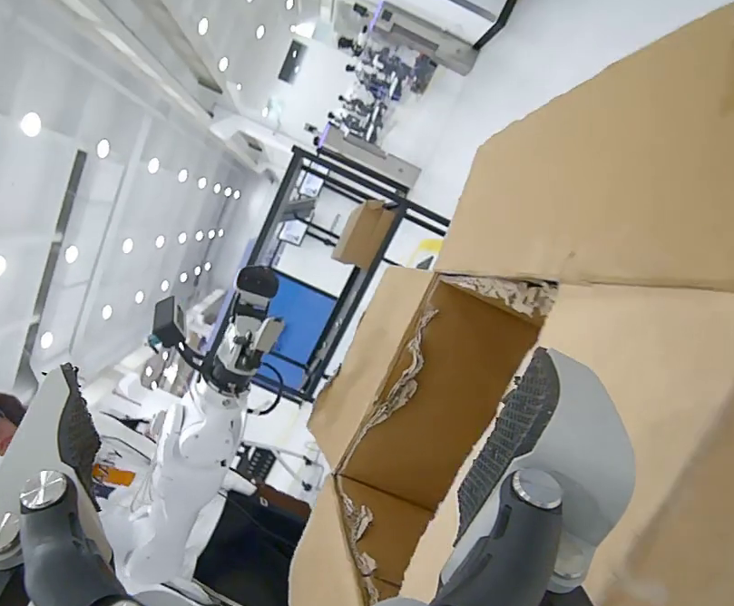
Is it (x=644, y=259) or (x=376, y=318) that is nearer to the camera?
(x=644, y=259)

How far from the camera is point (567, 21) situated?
104.65 inches

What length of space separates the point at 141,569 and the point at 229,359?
44.4 cm

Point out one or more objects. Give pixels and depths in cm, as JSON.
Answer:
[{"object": "box", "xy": [645, 175], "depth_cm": 20.4}]

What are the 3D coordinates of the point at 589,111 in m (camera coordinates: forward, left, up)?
(0.264, -0.122, 0.106)

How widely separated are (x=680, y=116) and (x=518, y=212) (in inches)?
4.55

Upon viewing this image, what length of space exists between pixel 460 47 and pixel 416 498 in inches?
200.88

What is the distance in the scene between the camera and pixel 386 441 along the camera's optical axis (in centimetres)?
44.0

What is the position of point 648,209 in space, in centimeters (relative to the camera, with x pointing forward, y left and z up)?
(19.6, -11.5, 3.8)

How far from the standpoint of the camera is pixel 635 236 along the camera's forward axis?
7.77 inches

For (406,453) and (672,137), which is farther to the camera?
(406,453)

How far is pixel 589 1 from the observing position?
2.476 metres

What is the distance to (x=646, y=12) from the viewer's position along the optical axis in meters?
1.882

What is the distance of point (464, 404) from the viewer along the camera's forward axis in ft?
1.464

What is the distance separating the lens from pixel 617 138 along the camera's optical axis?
0.232 meters

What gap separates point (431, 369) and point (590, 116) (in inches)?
9.84

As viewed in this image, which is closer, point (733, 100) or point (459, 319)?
point (733, 100)

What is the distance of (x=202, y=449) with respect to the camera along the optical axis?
1.813 feet
